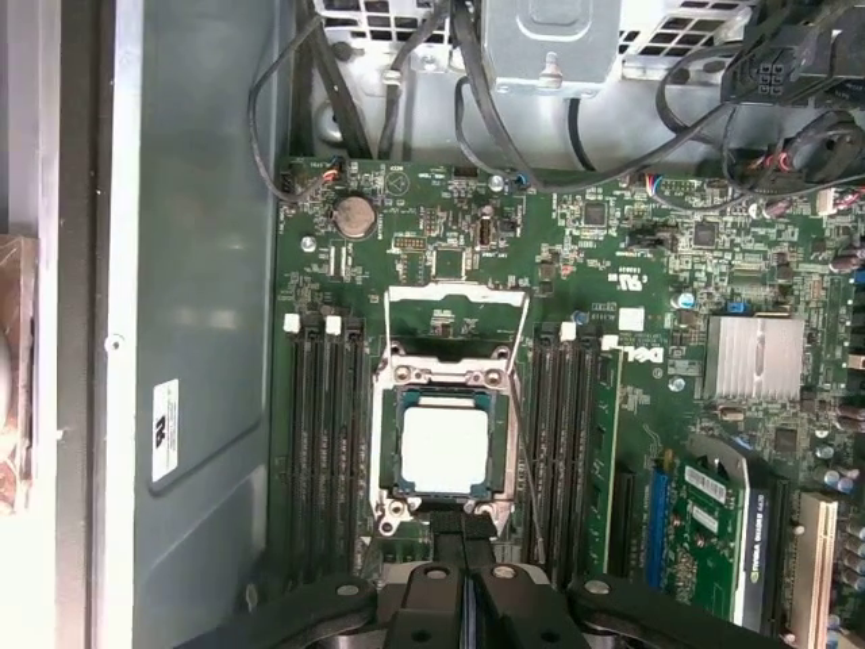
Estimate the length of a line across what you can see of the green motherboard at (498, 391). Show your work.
True size ≈ 30.4 cm
Opposite edges: (274, 378), (836, 413)
Size in the image = √((836 - 274)² + (413 - 378)²) = 563 px
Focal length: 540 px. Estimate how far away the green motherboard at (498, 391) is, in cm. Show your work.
Depth = focal length × true size / size in the image = 540 × 30.4 / 563 = 29.2 cm
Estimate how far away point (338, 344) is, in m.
0.278
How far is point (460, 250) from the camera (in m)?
0.280
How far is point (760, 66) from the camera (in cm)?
19.8
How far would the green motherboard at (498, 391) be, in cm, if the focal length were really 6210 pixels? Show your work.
Depth = focal length × true size / size in the image = 6210 × 30.4 / 563 = 335.3 cm
